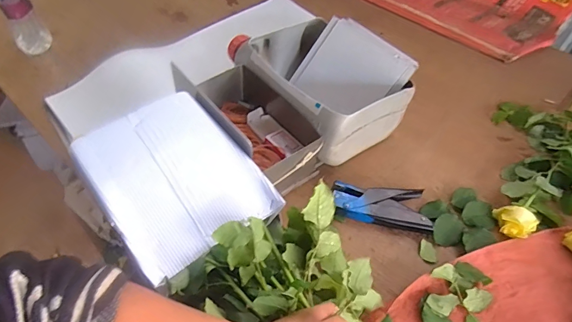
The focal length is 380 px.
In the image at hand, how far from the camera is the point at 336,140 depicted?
0.563 meters

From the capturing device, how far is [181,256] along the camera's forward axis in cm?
39.8

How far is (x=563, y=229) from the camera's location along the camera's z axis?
0.577 m

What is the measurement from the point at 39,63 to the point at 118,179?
0.535 metres

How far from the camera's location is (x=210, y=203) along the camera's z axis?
42.9 centimetres

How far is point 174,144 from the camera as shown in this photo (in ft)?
1.501

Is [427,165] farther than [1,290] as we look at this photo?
Yes

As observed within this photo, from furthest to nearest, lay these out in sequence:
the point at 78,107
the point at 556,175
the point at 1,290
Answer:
the point at 78,107, the point at 556,175, the point at 1,290

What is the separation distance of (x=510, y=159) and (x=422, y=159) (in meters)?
0.152

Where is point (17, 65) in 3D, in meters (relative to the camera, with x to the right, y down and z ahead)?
(-0.563, -0.199, 0.775)

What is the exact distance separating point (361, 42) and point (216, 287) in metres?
0.466

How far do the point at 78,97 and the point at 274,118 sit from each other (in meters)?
0.409

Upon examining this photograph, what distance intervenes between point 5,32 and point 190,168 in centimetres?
64.3

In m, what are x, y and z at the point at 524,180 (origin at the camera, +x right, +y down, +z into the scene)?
(0.369, 0.032, 0.611)

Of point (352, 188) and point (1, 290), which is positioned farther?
point (352, 188)

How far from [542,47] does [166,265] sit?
35.55 inches

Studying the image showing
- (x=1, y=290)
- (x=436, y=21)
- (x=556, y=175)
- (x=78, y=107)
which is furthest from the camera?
(x=436, y=21)

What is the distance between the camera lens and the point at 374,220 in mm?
574

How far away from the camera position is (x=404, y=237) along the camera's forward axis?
0.568 m

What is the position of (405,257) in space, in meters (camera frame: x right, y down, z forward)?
(0.170, 0.138, 0.546)

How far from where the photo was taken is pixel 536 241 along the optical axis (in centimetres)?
56.8

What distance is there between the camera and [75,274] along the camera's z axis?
0.890ft

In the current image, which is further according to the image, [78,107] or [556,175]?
[78,107]
